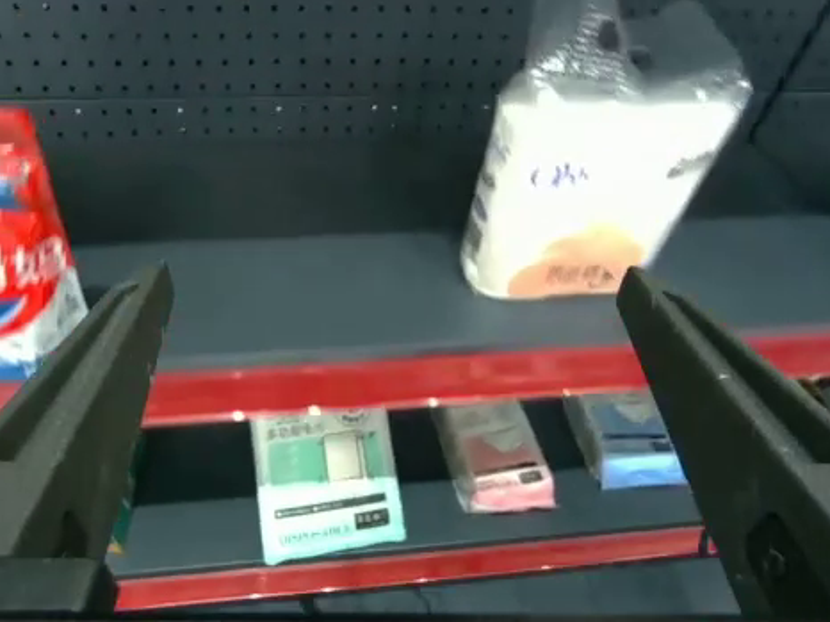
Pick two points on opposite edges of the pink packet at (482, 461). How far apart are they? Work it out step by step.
Physical size ~ 12.2 cm
Opposite edges: (451, 471), (537, 445)
Size in pixels = sqrt((537 - 451)**2 + (471 - 445)**2) = 90 px
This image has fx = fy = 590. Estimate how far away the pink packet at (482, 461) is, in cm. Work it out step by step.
Depth = focal length * physical size / size in pixels = 590 * 12.2 / 90 = 80.0 cm
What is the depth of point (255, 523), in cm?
77.5
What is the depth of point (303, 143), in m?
0.636
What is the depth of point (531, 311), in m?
0.471
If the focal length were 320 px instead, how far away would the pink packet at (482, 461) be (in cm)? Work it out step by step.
Depth = focal length * physical size / size in pixels = 320 * 12.2 / 90 = 43.4 cm
